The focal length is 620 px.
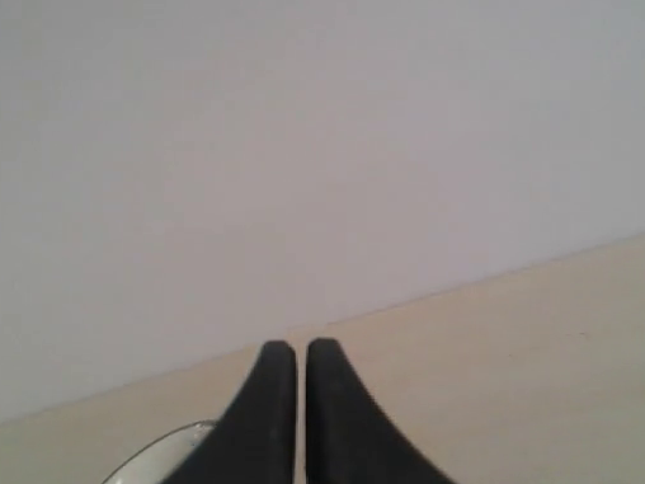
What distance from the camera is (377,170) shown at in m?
0.650

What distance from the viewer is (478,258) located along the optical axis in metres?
0.683

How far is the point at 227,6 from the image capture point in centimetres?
58.6

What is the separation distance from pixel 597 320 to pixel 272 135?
0.351 m

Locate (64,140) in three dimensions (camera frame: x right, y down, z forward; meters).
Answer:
(-0.281, -0.111, 0.673)

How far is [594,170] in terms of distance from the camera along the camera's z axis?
62.0 cm

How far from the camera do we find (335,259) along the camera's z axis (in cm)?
71.0

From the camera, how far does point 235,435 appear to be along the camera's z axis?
83mm

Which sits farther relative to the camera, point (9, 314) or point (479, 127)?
point (9, 314)

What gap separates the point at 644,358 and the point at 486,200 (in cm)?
22.3

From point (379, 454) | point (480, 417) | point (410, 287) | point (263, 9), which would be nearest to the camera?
point (379, 454)

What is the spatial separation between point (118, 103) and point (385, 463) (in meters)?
0.633

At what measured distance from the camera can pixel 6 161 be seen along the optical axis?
2.277ft

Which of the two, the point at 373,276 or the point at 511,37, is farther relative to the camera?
the point at 373,276

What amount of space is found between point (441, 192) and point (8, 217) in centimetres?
49.8

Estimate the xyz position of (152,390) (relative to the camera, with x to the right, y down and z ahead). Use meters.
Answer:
(-0.222, 0.194, 0.824)

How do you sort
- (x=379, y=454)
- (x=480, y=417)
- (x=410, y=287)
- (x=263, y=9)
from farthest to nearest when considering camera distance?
(x=410, y=287) → (x=263, y=9) → (x=480, y=417) → (x=379, y=454)

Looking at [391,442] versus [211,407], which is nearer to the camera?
[391,442]

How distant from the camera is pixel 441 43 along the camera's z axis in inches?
22.83

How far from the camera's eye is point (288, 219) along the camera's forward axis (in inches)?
27.21

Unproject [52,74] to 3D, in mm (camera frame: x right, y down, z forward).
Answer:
(-280, -174, 639)

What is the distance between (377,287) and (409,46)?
0.272m

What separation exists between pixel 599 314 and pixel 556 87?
0.210 metres
